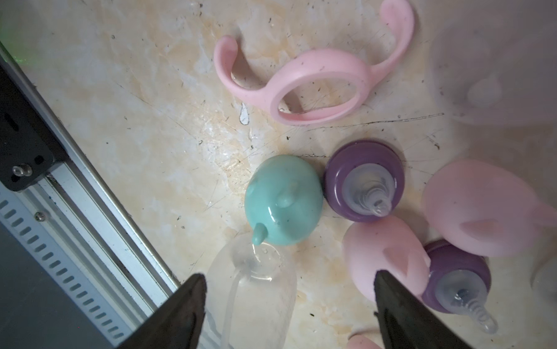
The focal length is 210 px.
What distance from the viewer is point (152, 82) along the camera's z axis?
0.184m

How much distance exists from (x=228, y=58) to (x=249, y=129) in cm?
5.3

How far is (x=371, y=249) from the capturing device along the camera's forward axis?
164 millimetres

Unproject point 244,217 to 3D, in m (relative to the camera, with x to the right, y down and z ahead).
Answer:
(-0.033, 0.039, 0.208)

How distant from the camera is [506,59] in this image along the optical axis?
147mm

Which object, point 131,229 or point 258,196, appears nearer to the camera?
point 258,196

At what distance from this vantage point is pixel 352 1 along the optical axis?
0.150m

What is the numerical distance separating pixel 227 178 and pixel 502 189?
21.0cm

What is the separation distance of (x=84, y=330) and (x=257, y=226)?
0.947ft

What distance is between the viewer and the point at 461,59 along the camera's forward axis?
0.151 m

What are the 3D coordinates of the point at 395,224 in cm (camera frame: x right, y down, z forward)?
(10.1, 4.0, 17.6)

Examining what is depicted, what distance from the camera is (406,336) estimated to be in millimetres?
72

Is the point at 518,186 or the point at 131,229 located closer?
the point at 518,186

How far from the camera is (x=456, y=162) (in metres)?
0.168

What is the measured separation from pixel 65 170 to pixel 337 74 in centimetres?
26.9

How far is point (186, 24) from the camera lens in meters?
0.169

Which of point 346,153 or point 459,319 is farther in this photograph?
point 459,319

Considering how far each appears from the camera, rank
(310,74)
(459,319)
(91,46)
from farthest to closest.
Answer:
(459,319) → (91,46) → (310,74)

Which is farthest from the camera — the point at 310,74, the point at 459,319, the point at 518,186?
the point at 459,319

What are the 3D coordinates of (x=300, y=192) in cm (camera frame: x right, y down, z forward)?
(1.7, 1.2, 15.1)

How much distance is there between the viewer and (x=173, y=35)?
17.2 centimetres

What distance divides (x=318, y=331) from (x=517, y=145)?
25.3 cm

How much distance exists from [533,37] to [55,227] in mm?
457
